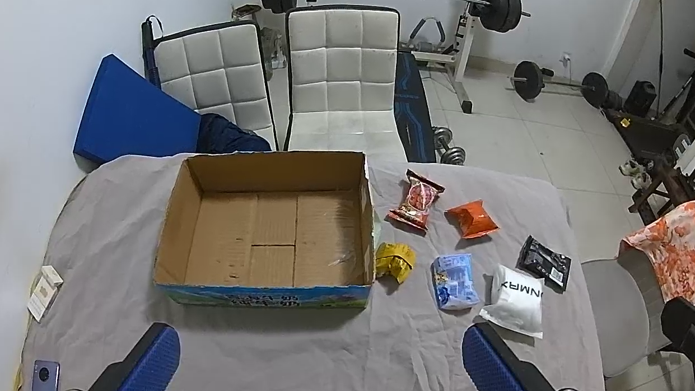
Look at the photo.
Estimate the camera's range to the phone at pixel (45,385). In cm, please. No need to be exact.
around 44 cm
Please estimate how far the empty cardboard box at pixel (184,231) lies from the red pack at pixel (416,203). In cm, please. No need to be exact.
around 43 cm
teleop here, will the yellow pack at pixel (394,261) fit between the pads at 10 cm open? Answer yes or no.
yes
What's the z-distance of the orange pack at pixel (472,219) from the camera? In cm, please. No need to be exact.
around 60 cm
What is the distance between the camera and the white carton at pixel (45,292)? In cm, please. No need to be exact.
around 52 cm
